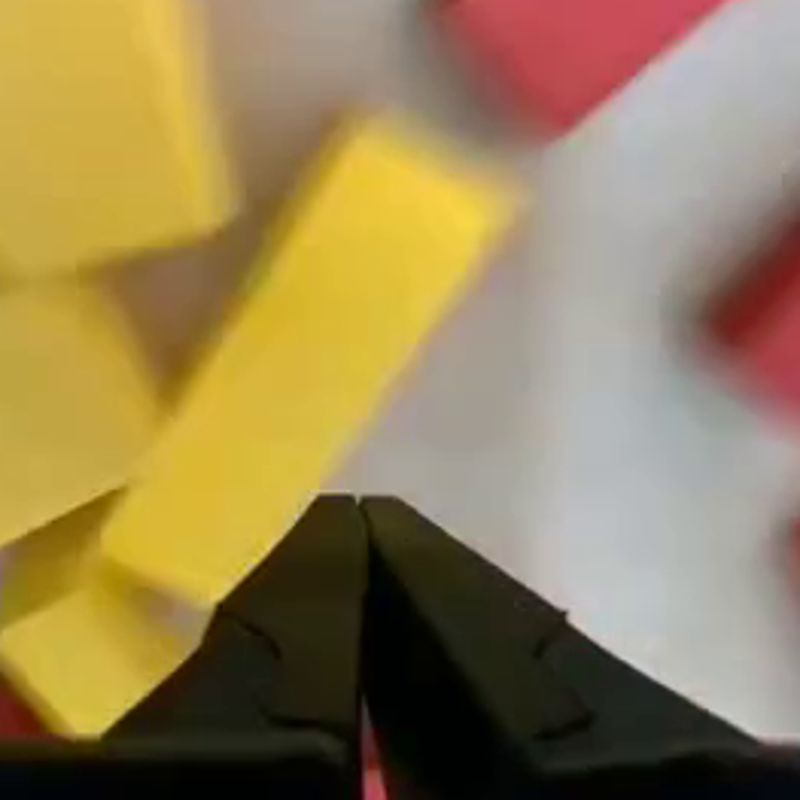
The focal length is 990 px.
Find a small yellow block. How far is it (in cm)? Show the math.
Position in the image: (396, 220)
Endpoints: (140, 577), (442, 153)
Size in pixels = √((442 − 140)² + (577 − 153)²) = 521 px
Real size ≈ 7.4 cm
Depth = focal length × real size ÷ size in pixels = 990 × 7.4 ÷ 521 = 14.1 cm
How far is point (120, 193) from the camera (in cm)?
11.3
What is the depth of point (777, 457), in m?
0.167
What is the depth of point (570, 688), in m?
0.065
